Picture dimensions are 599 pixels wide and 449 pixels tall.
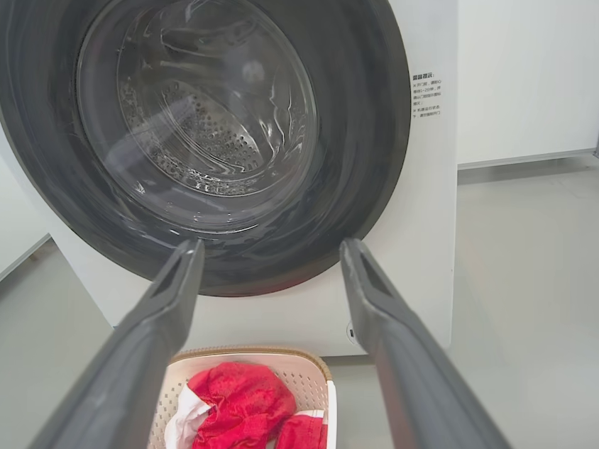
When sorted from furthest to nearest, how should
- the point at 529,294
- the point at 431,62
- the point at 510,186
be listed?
the point at 510,186, the point at 529,294, the point at 431,62

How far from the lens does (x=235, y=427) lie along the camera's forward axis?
46.1 centimetres

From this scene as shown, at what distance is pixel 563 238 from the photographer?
864mm

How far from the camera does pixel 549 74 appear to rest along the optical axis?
0.967m

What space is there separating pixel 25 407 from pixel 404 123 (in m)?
0.961

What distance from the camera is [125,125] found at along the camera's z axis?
47.9 centimetres

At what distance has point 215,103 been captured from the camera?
1.537 ft

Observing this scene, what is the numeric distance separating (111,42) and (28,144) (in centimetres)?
17.9

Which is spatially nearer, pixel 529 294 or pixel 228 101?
pixel 228 101

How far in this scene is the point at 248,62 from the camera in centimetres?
43.2

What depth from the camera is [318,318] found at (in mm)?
593

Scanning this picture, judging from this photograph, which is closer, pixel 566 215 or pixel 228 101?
pixel 228 101

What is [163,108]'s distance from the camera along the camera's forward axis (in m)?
0.472

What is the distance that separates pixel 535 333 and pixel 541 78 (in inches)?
28.08

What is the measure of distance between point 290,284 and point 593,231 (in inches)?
31.99

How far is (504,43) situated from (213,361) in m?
1.042

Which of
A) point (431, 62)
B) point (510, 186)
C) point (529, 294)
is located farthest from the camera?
point (510, 186)

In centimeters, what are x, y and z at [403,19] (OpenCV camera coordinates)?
(11.0, -21.8, 38.3)

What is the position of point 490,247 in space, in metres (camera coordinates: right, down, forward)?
(0.479, 0.059, 0.892)

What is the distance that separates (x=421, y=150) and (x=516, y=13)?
0.746m

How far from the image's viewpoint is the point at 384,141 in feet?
1.374

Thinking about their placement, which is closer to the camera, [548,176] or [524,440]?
[524,440]

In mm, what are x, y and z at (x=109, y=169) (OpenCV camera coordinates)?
(-272, -78, 490)
